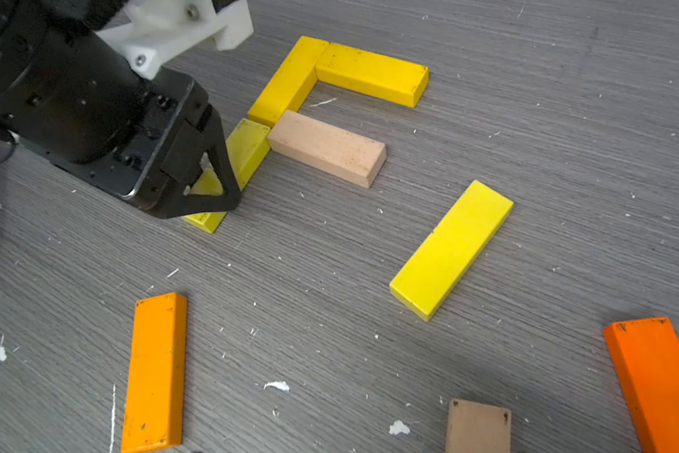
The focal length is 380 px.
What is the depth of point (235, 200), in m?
0.270
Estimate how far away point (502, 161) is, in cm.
26.8
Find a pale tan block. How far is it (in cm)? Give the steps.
Location: (349, 155)
Endpoints: (318, 169), (335, 126)
Apparent size = √((335 - 318)² + (169 - 126)²) = 46 px
Real size ≈ 3.3 cm
Depth = focal length × real size / apparent size = 380 × 3.3 / 46 = 27.3 cm
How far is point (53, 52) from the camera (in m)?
0.151
